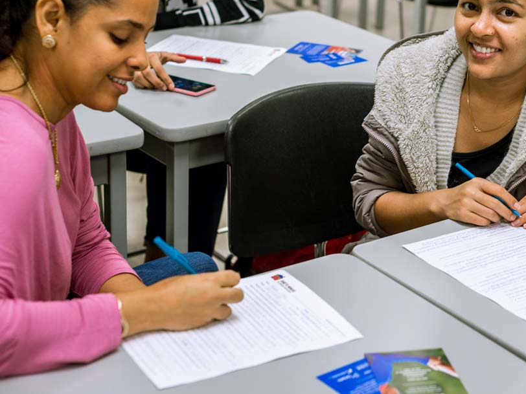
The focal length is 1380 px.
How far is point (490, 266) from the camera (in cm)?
190.1
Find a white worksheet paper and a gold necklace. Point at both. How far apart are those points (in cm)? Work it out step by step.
White worksheet paper: at (243, 334), depth ≈ 171.3 cm
Gold necklace: at (46, 121), depth ≈ 174.3 cm
Difference across the image ≈ 36.5 cm
Depth difference = 174.3 - 171.3 = 3.0 cm
Distance = √(difference across the image² + depth difference²) = √(36.5² + 3.0²) = 36.6 cm
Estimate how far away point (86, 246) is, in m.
1.930
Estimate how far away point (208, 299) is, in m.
1.703
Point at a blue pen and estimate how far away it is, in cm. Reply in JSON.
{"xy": [497, 197], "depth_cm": 202.9}
